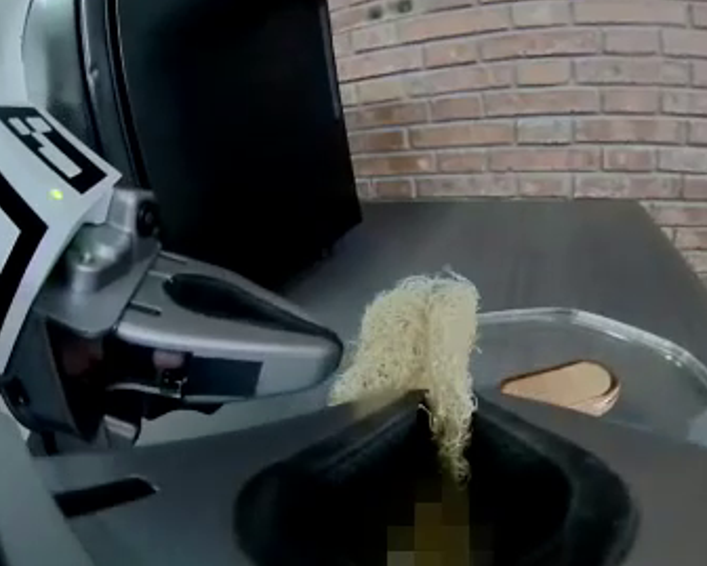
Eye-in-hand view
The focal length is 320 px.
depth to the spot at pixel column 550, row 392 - 0.146 meters
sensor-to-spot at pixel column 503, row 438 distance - 0.077 meters
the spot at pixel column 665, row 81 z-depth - 0.326 meters
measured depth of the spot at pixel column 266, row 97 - 0.384 meters
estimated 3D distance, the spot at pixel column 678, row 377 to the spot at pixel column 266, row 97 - 0.543 meters
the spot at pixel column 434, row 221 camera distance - 0.594 meters
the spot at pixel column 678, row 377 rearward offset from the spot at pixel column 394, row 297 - 0.034 meters
